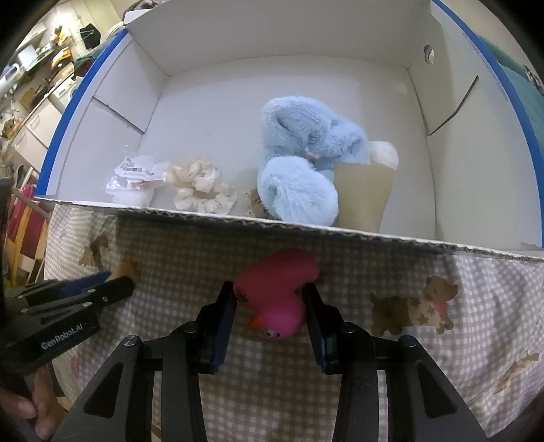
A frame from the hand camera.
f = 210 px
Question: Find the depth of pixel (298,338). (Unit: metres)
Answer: 0.114 m

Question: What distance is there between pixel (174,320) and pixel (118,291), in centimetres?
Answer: 5.3 cm

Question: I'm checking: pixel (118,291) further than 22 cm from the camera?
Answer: No

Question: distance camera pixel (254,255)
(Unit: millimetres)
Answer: 138 mm

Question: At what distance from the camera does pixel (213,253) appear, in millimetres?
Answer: 144 mm

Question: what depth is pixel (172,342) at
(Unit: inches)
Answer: 2.6 in

